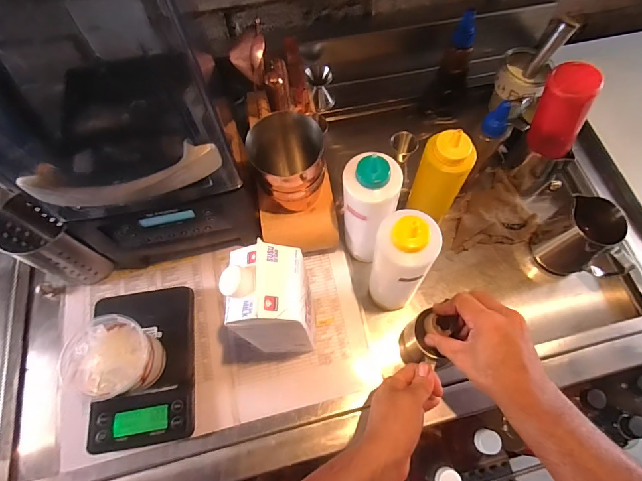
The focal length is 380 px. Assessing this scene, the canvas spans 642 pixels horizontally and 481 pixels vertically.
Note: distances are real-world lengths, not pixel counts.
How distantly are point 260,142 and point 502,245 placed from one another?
0.417m

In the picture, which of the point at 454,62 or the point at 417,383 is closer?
the point at 417,383

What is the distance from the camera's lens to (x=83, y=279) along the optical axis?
1.866 ft

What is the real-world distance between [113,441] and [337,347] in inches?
11.58

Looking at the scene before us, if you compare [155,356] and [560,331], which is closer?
[155,356]

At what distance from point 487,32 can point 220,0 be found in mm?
501

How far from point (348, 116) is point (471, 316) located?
1.585ft

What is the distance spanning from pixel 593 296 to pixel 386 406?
0.400m

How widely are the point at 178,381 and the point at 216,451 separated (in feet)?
0.330

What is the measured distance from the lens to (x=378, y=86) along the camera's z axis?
0.709 metres

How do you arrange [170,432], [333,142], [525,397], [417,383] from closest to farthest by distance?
[525,397] → [417,383] → [170,432] → [333,142]

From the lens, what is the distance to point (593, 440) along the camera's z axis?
0.328 meters

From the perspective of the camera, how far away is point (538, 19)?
0.696m

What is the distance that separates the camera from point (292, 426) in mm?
503

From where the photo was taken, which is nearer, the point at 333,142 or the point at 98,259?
the point at 98,259

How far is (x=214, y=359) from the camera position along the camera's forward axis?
0.540 meters

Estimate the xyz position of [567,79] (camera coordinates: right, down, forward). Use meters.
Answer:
(0.310, -0.202, 0.453)

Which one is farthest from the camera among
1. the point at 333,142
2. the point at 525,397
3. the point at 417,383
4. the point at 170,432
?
the point at 333,142

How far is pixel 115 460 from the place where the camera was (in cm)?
49.4

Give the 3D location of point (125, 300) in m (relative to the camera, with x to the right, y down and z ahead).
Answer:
(-0.268, 0.082, 0.555)

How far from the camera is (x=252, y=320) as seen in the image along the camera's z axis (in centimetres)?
33.9

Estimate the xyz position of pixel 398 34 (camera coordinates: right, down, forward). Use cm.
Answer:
(15.2, -40.0, 72.0)

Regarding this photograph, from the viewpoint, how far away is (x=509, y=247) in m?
0.607
